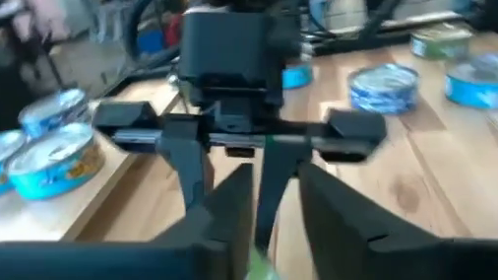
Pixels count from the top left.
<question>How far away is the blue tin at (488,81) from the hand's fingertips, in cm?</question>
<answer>About 35.9 centimeters straight-line.</answer>
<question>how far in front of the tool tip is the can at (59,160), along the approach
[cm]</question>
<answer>About 16.3 centimeters, forward only.</answer>
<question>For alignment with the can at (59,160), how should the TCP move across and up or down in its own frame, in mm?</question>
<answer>The sideways and vertical offset from the gripper's axis to the can at (59,160) is 185 millimeters to the left and 75 millimeters down.</answer>
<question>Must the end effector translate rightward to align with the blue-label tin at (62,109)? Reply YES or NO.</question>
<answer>NO</answer>
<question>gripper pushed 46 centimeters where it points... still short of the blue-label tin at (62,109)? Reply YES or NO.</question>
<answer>NO</answer>
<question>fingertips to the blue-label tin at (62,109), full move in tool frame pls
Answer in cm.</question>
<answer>Move the gripper 25.6 centimeters to the left, 6.9 centimeters down and 29.5 centimeters forward.</answer>
